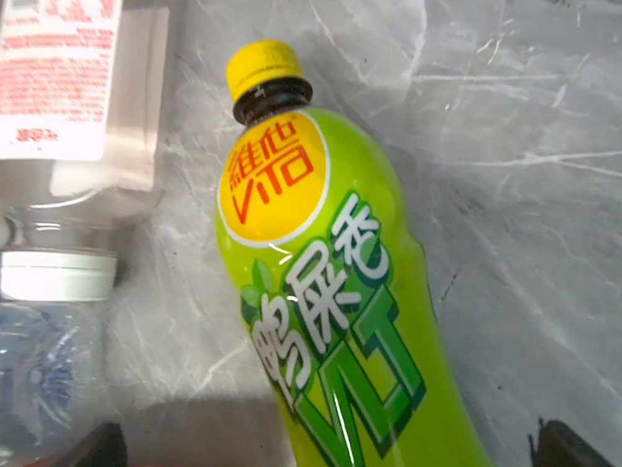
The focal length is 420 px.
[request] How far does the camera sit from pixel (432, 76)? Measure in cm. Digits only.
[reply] 18.9
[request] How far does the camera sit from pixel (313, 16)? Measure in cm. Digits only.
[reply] 20.4
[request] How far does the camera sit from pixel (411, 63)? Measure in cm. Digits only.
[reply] 19.2
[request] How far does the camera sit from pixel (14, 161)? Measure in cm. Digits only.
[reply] 16.9
